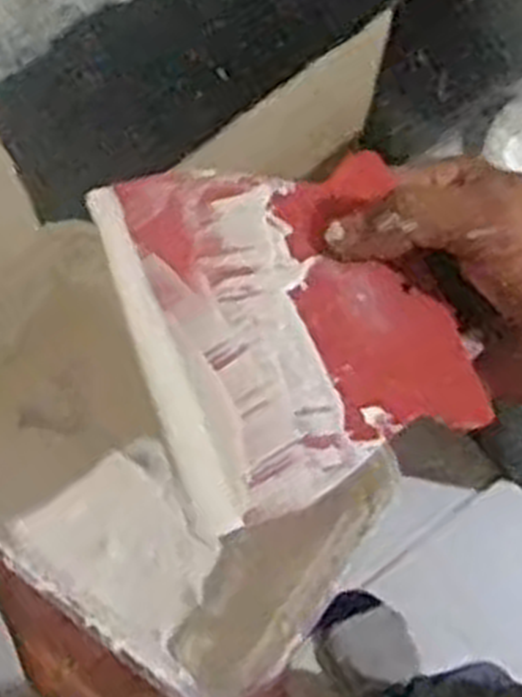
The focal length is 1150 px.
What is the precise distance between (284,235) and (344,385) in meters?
0.056

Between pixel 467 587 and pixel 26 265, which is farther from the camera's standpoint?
pixel 467 587

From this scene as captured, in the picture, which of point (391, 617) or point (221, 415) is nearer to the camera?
point (221, 415)

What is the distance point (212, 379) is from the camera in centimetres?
37.5

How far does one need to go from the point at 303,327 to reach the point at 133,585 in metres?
0.125

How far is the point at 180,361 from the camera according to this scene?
1.230 ft

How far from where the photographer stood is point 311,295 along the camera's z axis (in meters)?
0.391

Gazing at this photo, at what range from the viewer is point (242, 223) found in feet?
1.301

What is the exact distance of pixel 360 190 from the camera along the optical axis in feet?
1.338

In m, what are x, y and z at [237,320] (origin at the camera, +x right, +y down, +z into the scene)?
(-0.008, -0.009, 0.383)

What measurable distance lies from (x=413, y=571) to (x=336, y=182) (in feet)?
3.345

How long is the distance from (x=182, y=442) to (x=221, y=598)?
10.1 cm

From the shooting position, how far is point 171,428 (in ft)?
1.204

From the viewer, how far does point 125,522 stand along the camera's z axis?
1.460 ft

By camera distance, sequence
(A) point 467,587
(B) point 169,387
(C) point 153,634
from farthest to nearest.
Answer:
(A) point 467,587 > (C) point 153,634 > (B) point 169,387

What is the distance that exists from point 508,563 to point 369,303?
1028mm

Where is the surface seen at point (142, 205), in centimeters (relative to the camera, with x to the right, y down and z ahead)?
(-4.1, -4.9, 39.3)

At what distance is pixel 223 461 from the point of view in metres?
0.368

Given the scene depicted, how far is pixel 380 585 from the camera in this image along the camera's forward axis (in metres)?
1.370

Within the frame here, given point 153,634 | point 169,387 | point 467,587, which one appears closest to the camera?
point 169,387

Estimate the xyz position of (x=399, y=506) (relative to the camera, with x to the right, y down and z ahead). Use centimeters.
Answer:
(16.0, 18.3, 137.2)

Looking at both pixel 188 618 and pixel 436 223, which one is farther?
pixel 188 618

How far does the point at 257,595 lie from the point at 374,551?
939 millimetres
